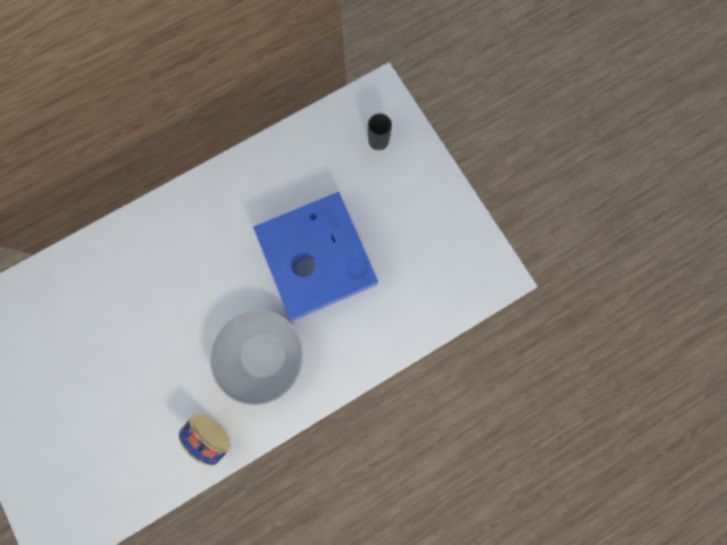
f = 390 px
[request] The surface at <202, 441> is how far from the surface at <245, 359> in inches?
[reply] Approximately 6 inches
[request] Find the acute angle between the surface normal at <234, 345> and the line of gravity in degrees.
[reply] Approximately 41°
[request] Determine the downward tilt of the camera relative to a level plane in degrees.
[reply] Approximately 81°
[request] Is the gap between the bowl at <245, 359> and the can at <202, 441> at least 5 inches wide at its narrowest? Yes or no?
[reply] No
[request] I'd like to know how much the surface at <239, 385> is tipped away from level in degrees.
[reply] Approximately 47°
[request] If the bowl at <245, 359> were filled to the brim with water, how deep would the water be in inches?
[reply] Approximately 2 inches
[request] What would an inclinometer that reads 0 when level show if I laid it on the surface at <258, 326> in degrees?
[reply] Approximately 41°
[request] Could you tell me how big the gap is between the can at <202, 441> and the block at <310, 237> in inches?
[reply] Approximately 9 inches
